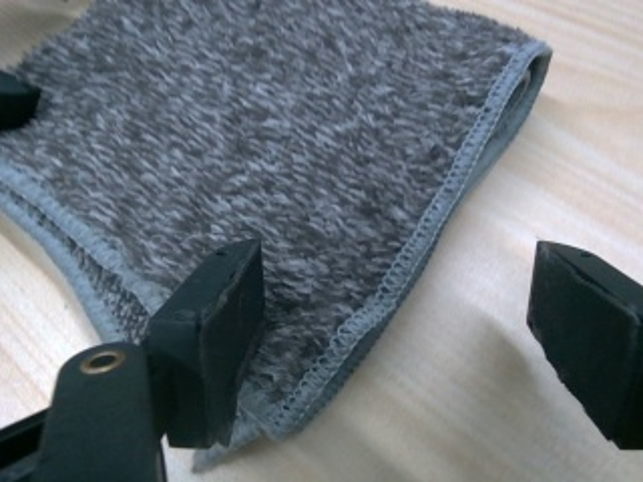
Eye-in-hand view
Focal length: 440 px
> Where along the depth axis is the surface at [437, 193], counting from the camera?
0.107 meters.
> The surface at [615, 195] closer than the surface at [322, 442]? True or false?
False.
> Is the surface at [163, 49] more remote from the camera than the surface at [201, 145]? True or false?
True.
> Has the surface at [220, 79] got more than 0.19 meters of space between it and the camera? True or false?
False.
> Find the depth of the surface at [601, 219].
0.122 meters.
